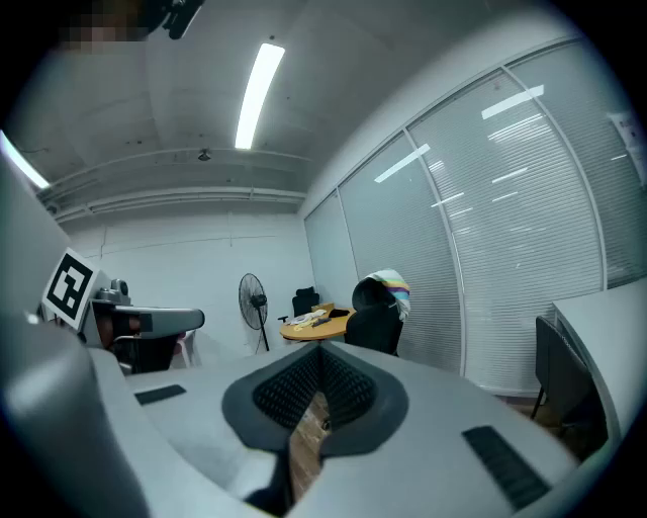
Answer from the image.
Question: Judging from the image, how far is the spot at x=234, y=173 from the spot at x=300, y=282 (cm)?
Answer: My estimate is 234.8 cm.

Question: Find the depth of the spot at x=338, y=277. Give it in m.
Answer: Approximately 2.158 m.

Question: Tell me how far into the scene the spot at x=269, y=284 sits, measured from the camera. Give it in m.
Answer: It's 2.481 m away.

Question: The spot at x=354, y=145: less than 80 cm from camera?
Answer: no

